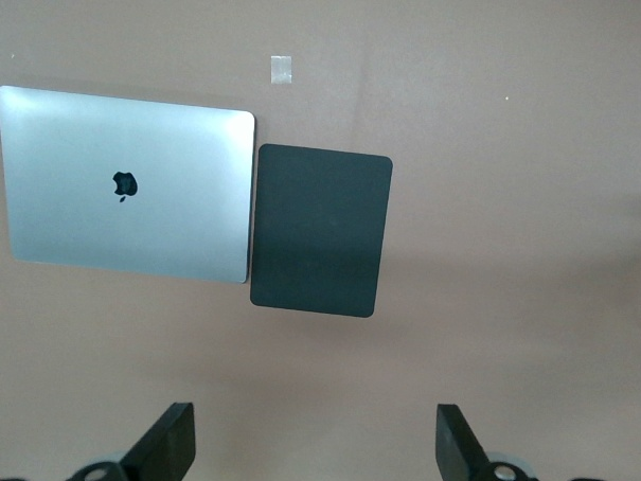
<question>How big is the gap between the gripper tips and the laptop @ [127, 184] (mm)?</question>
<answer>442</answer>
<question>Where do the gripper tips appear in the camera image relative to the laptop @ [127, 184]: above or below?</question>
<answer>below</answer>
